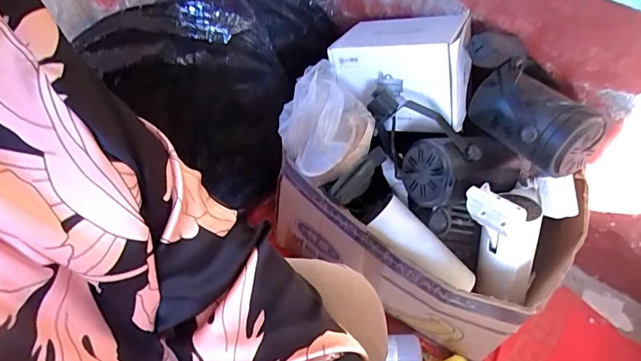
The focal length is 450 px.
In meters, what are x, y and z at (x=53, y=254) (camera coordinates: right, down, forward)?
(-0.116, 0.032, 0.194)

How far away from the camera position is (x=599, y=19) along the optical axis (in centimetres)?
57.9

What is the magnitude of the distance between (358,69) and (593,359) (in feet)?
2.21

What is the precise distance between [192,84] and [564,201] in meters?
0.65

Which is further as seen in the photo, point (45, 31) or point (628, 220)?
point (628, 220)

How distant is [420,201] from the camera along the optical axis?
642mm

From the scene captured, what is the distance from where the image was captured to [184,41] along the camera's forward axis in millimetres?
744

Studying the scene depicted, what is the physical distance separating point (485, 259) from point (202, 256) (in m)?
0.51

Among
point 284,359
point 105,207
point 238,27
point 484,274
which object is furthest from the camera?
point 238,27

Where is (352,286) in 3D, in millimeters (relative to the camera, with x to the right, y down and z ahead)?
(29, 96, 405)

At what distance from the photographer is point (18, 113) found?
0.614 ft

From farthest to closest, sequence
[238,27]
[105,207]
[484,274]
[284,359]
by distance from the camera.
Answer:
1. [238,27]
2. [484,274]
3. [284,359]
4. [105,207]

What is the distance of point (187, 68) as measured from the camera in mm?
792

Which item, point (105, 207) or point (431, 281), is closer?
point (105, 207)

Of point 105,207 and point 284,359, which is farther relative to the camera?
point 284,359

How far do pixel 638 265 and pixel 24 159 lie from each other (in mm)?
943

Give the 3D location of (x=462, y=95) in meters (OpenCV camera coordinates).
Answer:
(0.223, -0.133, 0.702)

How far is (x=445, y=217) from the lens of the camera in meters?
0.70

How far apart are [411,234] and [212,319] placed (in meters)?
0.42

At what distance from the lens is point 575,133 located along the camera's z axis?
0.56 metres

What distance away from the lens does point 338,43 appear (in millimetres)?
723

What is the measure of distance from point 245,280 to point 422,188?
39.6cm

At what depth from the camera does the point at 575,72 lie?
0.64 meters
